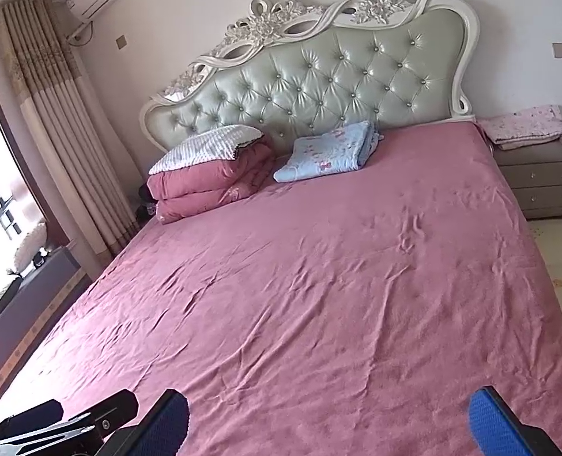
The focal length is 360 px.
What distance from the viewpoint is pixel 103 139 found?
2.401 m

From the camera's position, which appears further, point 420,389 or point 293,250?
point 293,250

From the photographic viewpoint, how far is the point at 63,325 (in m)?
1.407

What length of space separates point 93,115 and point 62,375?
1.988 m

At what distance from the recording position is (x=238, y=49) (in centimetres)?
193.0

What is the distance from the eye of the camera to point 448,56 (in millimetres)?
1520

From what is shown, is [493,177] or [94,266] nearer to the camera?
[493,177]

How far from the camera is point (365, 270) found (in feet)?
2.856

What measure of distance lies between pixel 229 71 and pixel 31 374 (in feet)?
6.215

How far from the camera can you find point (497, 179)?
3.358ft

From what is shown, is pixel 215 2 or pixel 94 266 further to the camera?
pixel 94 266

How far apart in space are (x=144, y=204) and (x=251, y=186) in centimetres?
113.5

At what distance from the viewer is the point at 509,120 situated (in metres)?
1.563

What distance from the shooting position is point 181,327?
38.38 inches

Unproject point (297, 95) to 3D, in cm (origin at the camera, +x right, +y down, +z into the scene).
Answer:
(7.6, -76.0, 191.5)

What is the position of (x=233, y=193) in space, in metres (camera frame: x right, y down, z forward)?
(-0.244, -0.178, 1.792)

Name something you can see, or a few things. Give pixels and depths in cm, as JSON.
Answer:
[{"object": "nightstand", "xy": [532, 182], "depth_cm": 143.6}, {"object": "bed", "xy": [331, 280], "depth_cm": 89.0}]

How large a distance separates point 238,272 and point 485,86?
5.328 ft
